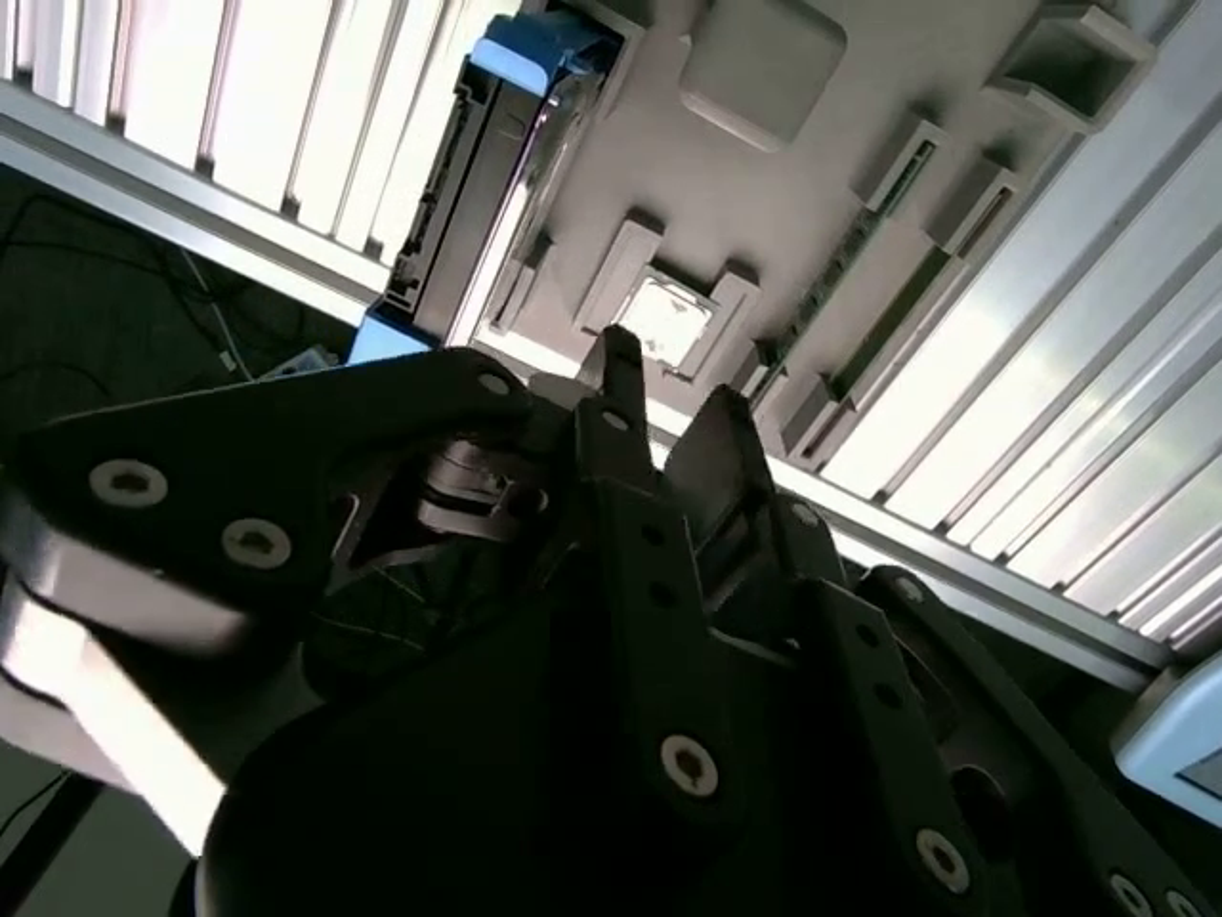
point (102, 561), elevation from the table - 28.3 cm
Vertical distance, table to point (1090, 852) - 27.8 cm
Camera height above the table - 32.8 cm
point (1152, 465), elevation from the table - 0.0 cm
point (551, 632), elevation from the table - 26.9 cm
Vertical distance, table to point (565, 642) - 27.0 cm
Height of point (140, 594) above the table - 28.3 cm
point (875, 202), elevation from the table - 2.8 cm
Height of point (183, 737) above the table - 29.0 cm
